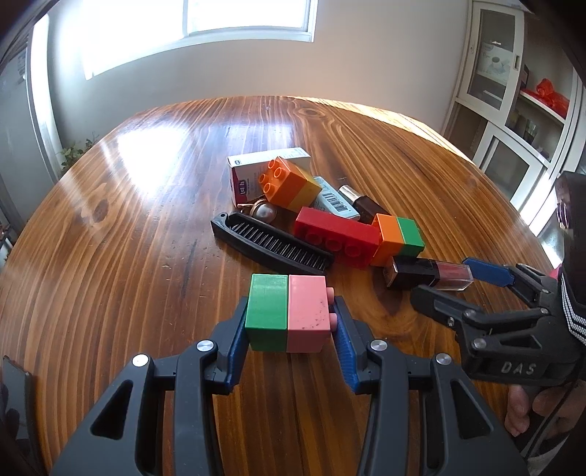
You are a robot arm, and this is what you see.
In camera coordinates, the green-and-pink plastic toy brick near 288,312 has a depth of 10 cm.
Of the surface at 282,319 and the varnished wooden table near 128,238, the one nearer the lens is the surface at 282,319.
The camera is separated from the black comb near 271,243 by 17 cm.
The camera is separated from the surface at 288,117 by 42 cm.
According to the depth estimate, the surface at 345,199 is 22 cm from the camera.
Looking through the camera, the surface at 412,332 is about 14 cm away.
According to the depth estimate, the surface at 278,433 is 9 cm from the camera.
